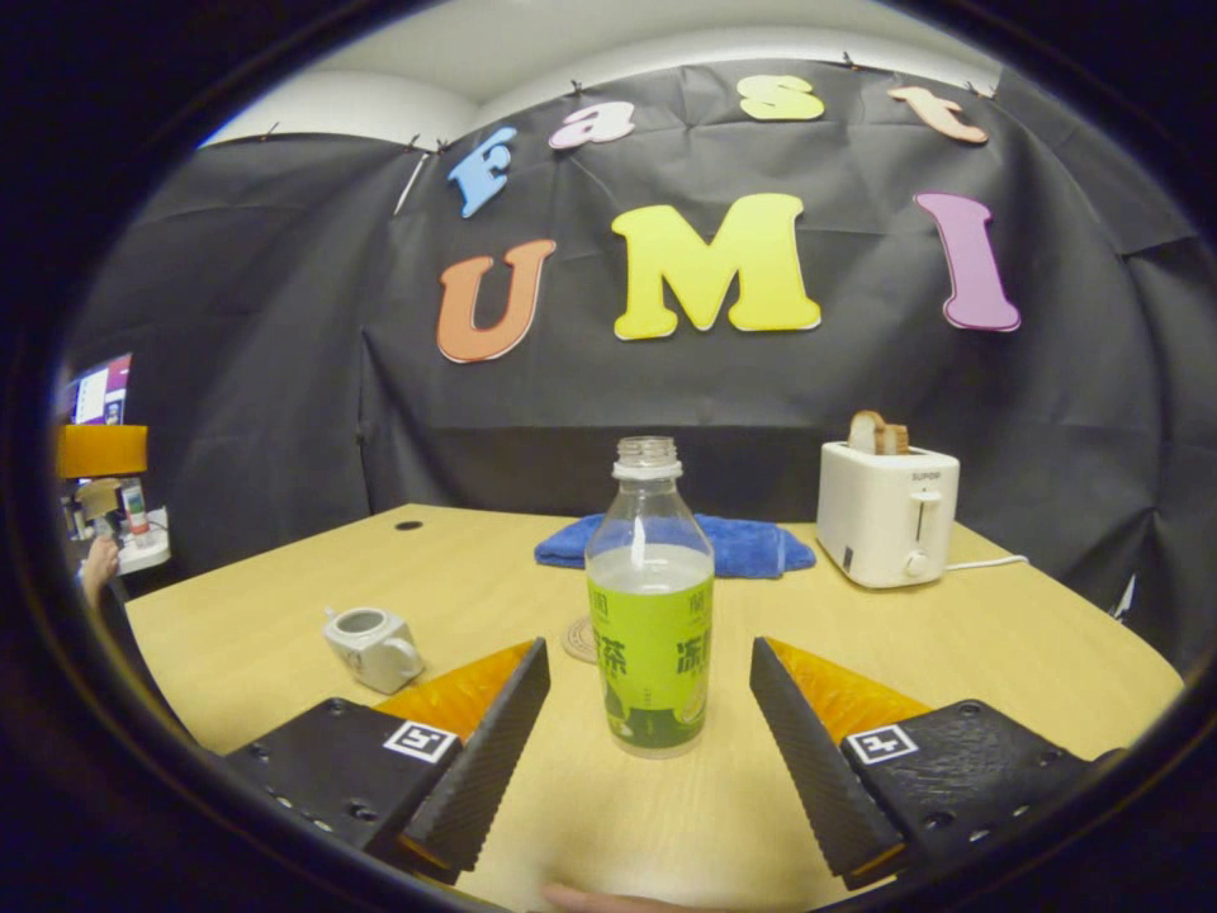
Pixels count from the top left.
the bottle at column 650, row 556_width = 5.2 cm
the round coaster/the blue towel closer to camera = the round coaster
